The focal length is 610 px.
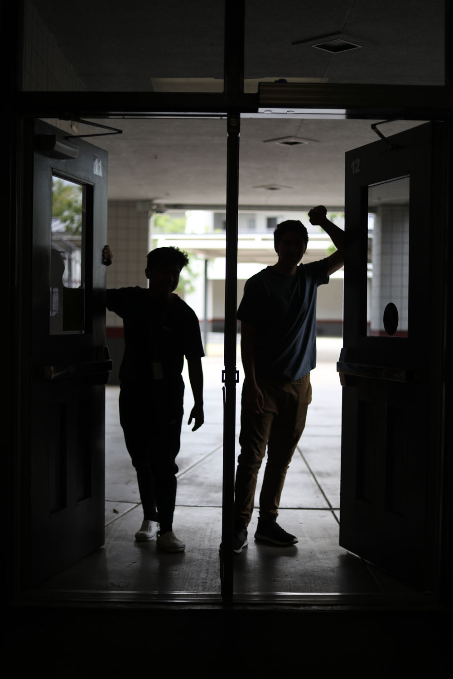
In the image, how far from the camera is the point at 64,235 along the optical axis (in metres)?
3.16

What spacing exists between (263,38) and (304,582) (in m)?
2.82

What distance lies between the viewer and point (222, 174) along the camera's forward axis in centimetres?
781

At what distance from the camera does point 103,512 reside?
3145mm

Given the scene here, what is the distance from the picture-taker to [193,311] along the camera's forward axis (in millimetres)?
3086

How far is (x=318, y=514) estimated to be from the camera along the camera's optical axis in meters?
3.79

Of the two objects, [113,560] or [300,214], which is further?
[300,214]

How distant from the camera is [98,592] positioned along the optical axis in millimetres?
2533

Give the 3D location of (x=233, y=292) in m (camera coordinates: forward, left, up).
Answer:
(2.45, -0.03, 0.19)

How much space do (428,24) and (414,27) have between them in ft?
0.23

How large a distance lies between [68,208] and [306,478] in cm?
265

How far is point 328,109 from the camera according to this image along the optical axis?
8.13 feet

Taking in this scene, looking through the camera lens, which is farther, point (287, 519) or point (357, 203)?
point (287, 519)

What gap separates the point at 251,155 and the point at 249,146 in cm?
40

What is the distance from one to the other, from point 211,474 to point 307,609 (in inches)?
92.4

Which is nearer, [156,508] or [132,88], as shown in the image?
[156,508]

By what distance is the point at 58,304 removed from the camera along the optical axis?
2.84 meters

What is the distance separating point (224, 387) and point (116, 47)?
2170 millimetres

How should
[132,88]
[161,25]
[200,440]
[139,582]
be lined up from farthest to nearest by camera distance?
[200,440] > [132,88] > [161,25] > [139,582]

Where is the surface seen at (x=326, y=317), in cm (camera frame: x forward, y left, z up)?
(2591, -427, 92)

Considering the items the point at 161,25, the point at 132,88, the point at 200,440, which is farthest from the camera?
the point at 200,440

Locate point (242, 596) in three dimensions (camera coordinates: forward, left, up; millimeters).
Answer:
(2521, -65, -1067)

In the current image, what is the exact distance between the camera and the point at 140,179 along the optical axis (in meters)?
8.12
